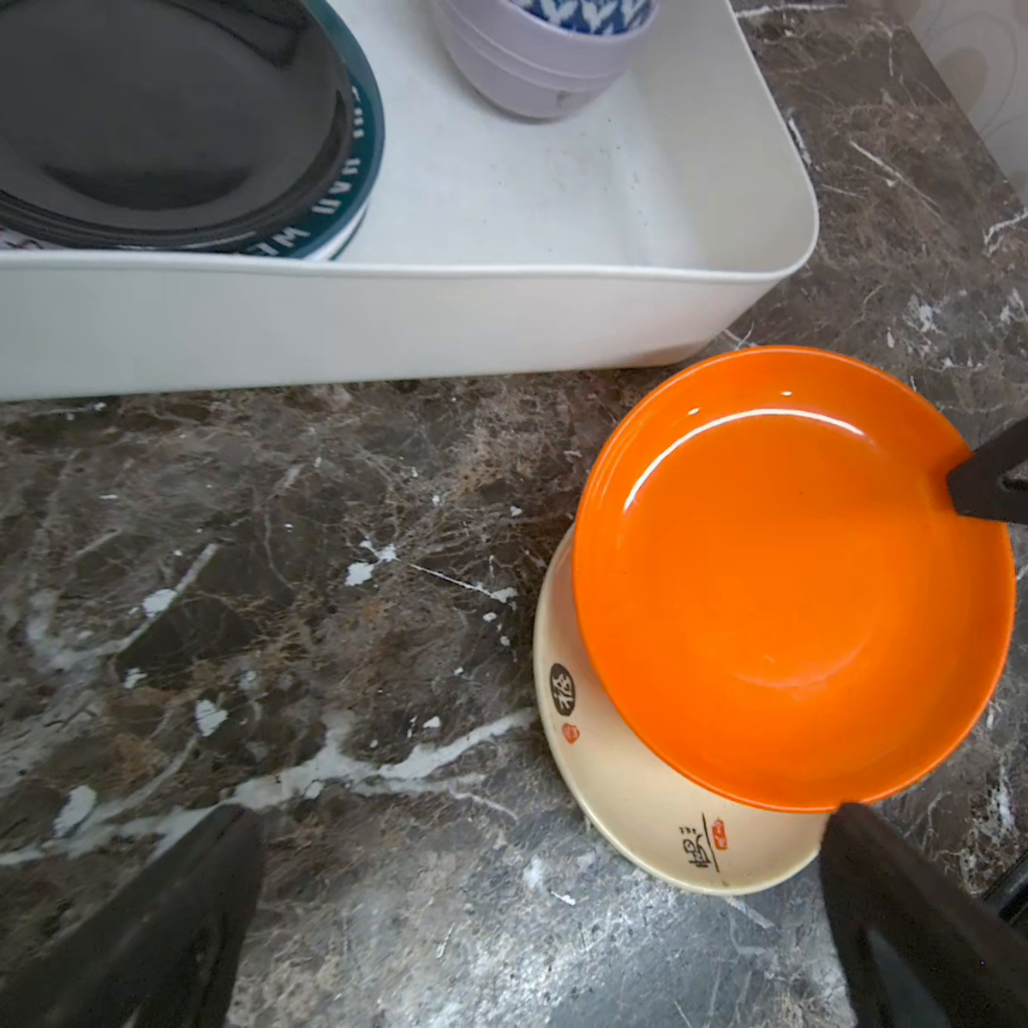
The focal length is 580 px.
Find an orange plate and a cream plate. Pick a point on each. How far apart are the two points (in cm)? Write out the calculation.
Orange plate: at (792, 594), depth ≈ 21.3 cm
Cream plate: at (724, 847), depth ≈ 21.8 cm
Gap in the image plane ≈ 9.3 cm
Depth gap = 21.8 - 21.3 = 0.5 cm
Total distance = sqrt(gap in the image plane^2 + depth gap^2) = sqrt(9.3^2 + 0.5^2) = 9.3 cm
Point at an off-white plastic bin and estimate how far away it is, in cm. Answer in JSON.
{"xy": [586, 241], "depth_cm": 30.3}
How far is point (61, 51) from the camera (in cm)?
20.4
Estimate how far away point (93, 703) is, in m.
0.177
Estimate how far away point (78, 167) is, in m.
0.192
